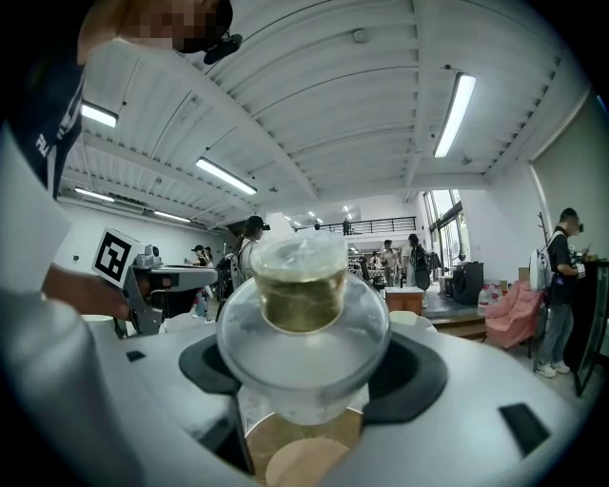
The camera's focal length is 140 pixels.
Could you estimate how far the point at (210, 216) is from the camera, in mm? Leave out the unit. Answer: 4410
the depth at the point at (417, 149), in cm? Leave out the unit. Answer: 154
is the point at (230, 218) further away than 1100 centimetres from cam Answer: no
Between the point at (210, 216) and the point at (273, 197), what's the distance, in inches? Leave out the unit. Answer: 103
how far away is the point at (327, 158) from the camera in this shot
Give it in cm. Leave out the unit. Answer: 217
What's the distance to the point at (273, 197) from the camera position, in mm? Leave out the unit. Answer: 3588
